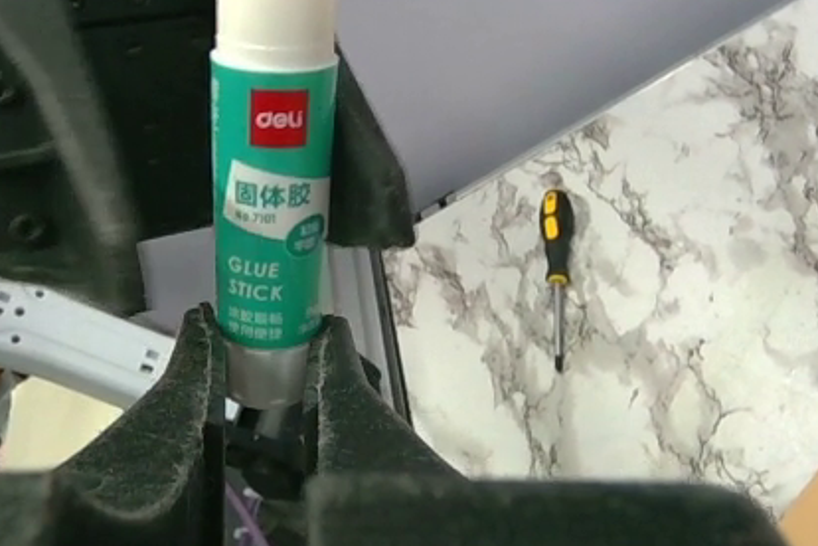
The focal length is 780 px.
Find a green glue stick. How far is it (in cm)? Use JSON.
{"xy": [273, 86], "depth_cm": 11.1}
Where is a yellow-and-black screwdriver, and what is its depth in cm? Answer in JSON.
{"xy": [558, 212], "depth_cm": 61.9}
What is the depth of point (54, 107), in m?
0.120
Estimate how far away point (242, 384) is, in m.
0.106
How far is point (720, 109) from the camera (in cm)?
60.3
